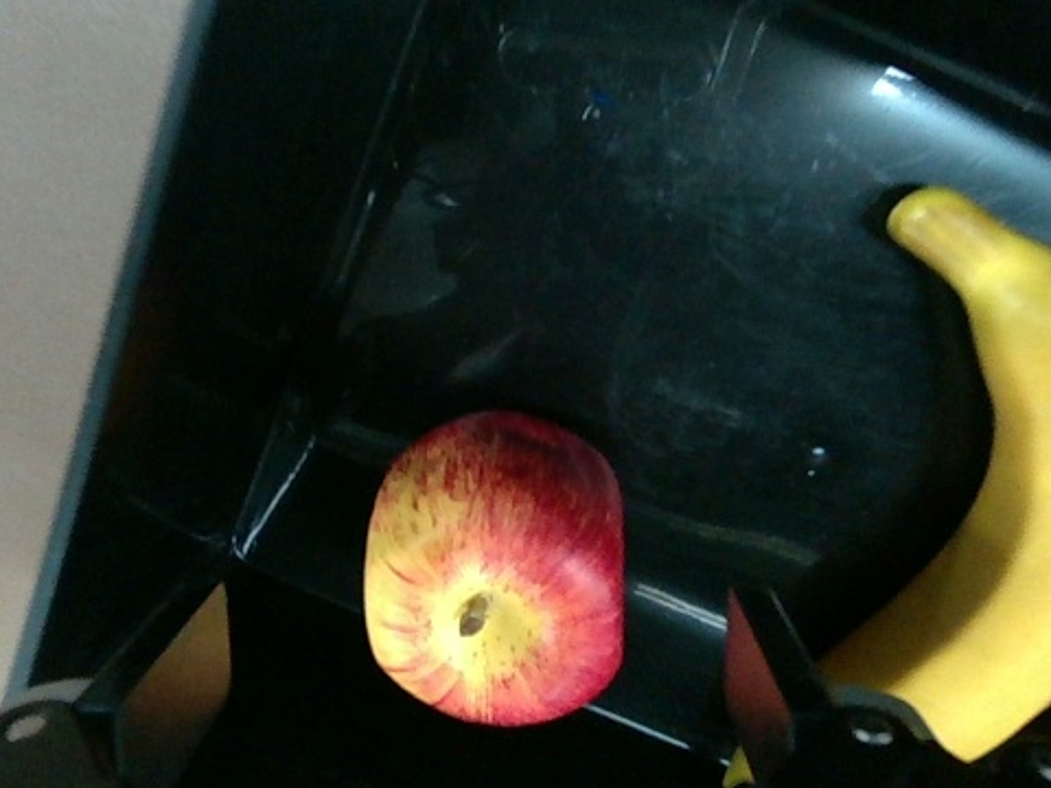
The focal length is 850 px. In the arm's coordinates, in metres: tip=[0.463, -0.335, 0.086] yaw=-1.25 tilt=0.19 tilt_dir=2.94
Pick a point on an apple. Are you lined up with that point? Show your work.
Apple: pixel (495, 532)
Going straight down, the gripper lands at: (493, 567)
Error right in the image ≈ 0.000 m
Error up in the image ≈ 0.007 m
Image right, in the arm's axes = (cos(yaw), sin(yaw)) = (cos(-1.25), sin(-1.25)) = (0.315, -0.949)
Image up, in the arm's axes = (-sin(yaw), cos(yaw)) = (0.949, 0.315)
Move = error right × image right + error up × image up = 0.000 × (0.315, -0.949) + 0.007 × (0.949, 0.315) = (0.007, 0.002) m
New position = tip + move = (0.463, -0.335) + (0.007, 0.002) = (0.470, -0.333) m
Length of the move = √(0.007² + 0.002²) = 0.007 m
Lined up (within 0.02 m)? 0.007 < 0.02, so yes
